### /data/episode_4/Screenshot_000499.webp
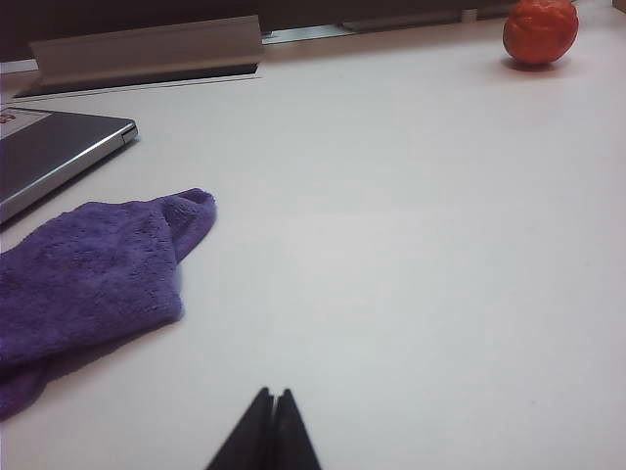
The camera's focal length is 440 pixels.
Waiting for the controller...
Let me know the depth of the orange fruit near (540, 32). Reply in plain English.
About 0.507m.

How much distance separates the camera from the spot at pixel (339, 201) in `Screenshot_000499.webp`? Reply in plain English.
The depth is 0.362m.

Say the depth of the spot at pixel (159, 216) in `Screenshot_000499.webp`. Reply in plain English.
Roughly 0.322m from the viewpoint.

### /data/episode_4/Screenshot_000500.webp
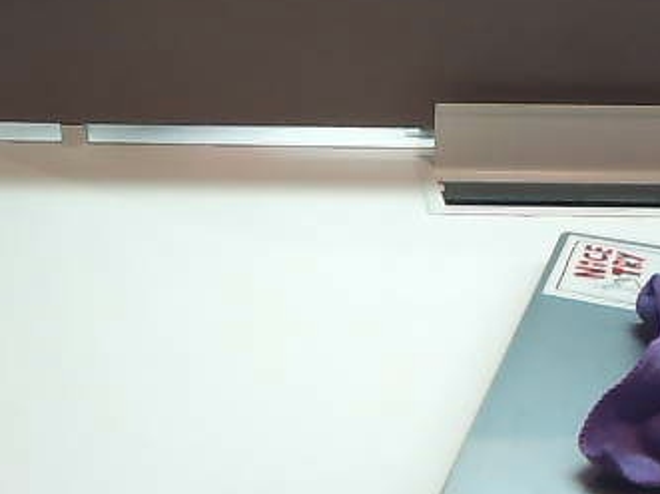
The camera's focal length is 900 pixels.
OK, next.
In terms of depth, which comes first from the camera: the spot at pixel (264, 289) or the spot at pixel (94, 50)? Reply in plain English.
the spot at pixel (264, 289)

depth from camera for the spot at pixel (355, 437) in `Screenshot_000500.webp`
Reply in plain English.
Estimated at 0.423m.

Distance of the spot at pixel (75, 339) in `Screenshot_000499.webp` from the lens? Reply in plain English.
0.244m or so.

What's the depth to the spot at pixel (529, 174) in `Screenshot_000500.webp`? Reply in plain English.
Looks like 0.796m.

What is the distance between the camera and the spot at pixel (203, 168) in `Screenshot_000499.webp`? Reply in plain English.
Around 0.433m.

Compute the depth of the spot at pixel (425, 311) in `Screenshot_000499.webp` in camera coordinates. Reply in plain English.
The spot at pixel (425, 311) in `Screenshot_000499.webp` sits about 0.262m away.

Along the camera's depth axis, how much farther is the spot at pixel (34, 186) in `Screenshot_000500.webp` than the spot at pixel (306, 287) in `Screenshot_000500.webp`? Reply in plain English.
It's 0.170m farther away.

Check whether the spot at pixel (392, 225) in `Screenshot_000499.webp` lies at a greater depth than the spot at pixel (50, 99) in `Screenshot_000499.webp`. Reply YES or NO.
NO

